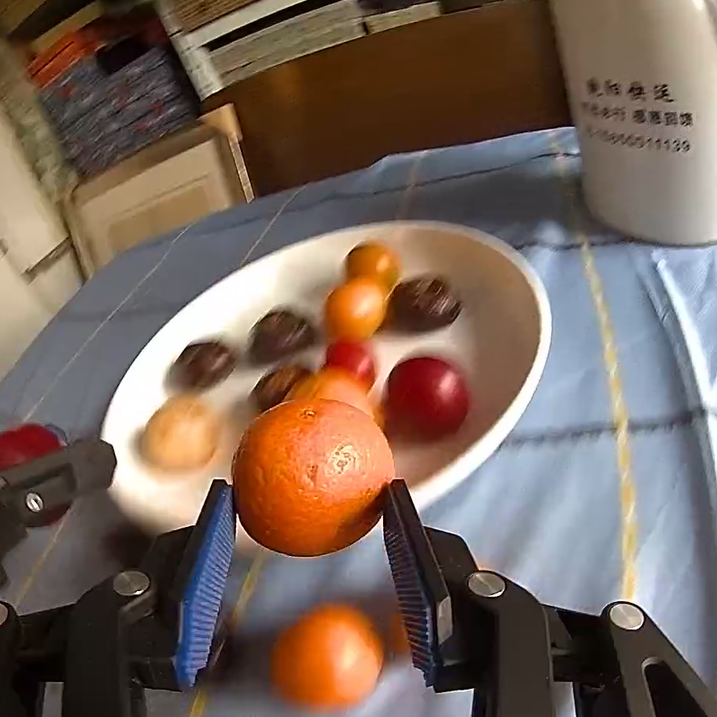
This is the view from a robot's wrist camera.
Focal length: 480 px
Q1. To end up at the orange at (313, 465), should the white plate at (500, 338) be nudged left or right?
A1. Left.

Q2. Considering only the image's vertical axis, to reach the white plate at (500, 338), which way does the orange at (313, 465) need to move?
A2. Up.

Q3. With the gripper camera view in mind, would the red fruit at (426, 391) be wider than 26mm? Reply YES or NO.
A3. YES.

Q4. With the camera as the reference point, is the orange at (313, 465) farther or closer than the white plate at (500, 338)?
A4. Closer.

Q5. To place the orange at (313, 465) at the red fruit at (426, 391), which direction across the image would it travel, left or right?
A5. Right.

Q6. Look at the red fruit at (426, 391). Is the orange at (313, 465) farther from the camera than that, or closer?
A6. Closer.

